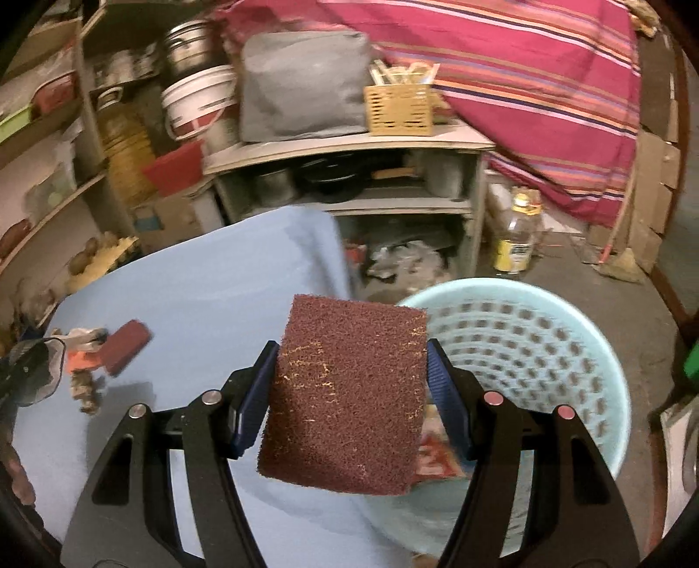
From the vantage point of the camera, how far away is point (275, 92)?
61.6 cm

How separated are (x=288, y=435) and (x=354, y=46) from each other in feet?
2.496

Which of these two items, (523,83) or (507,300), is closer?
(507,300)

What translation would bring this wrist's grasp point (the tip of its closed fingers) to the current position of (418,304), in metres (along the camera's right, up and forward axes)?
(0.062, 0.013, 0.110)

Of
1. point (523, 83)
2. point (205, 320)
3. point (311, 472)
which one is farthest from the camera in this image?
point (523, 83)

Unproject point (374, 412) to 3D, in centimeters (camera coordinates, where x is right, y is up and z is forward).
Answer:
(0.9, -5.1, 9.3)

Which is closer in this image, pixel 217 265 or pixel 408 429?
pixel 408 429

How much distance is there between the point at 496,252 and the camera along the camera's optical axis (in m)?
0.901

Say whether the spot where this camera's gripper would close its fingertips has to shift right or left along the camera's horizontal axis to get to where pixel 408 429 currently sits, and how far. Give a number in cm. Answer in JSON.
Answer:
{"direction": "right", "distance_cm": 2.1}

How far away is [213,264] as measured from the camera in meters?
0.378

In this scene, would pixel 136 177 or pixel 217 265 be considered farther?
pixel 136 177

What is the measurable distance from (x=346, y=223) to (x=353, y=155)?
0.272m

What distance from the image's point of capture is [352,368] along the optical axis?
0.105 metres

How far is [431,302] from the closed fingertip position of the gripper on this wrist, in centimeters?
14.0

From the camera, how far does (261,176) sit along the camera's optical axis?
0.786 meters

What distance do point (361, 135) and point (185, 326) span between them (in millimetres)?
604

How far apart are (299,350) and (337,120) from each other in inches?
27.47

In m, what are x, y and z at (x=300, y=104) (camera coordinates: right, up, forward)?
(-0.134, 0.479, 0.626)

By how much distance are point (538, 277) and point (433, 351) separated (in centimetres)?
111.3

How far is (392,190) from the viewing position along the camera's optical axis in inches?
31.03

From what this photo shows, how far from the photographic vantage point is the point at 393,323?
0.120m

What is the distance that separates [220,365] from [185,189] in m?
0.692

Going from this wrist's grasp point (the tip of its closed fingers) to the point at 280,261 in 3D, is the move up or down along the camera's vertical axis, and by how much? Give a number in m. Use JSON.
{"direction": "up", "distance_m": 0.058}

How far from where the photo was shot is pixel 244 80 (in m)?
0.665

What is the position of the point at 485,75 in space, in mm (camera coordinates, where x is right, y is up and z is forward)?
(467, 696, 641)

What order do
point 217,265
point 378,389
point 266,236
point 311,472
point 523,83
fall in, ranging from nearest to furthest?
point 311,472 < point 378,389 < point 217,265 < point 266,236 < point 523,83

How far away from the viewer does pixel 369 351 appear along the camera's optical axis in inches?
4.35
